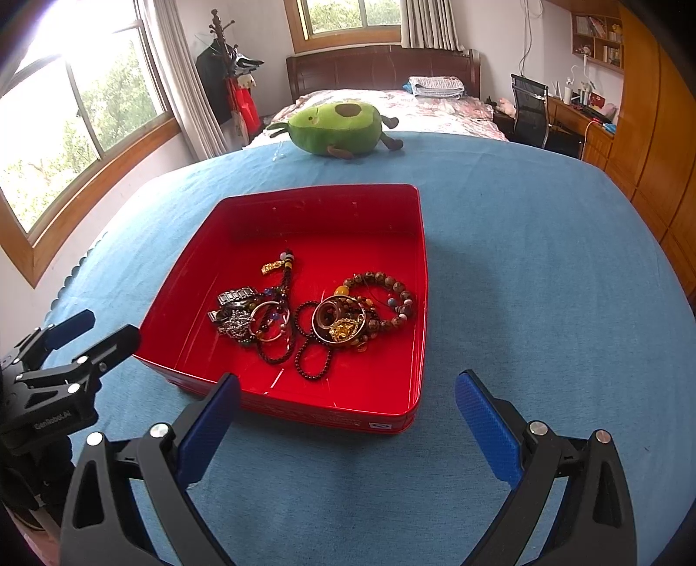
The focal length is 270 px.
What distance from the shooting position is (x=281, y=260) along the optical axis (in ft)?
1.019

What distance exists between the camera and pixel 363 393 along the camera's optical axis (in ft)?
0.688

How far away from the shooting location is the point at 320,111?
0.415 metres

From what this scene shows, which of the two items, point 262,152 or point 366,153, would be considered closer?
point 366,153

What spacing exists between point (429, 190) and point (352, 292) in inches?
8.47

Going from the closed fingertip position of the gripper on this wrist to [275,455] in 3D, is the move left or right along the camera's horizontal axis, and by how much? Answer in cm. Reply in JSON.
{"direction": "left", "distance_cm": 6.0}

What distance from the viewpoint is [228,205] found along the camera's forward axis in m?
0.311

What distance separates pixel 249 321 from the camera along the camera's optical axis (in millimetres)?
253

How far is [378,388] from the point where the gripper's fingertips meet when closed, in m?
0.094

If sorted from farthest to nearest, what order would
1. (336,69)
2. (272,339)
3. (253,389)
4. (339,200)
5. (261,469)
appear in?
(336,69) > (339,200) > (272,339) > (253,389) > (261,469)

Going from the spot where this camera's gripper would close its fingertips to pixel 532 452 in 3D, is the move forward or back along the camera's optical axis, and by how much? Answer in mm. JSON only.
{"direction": "back", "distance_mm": 77}

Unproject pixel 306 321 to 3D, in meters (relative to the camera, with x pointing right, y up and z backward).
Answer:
(-0.041, -0.024, -0.260)

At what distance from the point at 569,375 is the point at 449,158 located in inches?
16.14

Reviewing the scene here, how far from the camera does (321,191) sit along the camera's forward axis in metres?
0.288

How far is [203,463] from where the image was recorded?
6.4 centimetres

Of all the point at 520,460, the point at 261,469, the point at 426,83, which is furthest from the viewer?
the point at 426,83

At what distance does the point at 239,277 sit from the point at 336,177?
0.234 metres

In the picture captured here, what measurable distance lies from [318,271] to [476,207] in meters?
0.234

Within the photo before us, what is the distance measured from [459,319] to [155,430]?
24.4 centimetres

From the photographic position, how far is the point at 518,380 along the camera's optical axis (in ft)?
0.628

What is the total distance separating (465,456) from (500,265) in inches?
8.05

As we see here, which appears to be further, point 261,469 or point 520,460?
point 261,469

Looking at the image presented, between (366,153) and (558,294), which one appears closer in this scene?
(558,294)

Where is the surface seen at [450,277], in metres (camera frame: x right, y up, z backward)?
(0.107, 0.020, -0.266)

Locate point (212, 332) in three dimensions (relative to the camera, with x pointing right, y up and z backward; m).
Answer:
(-0.149, -0.039, -0.267)

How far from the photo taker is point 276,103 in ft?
7.063

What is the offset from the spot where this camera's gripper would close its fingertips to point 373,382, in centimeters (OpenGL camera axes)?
(2.0, -3.4, -8.5)
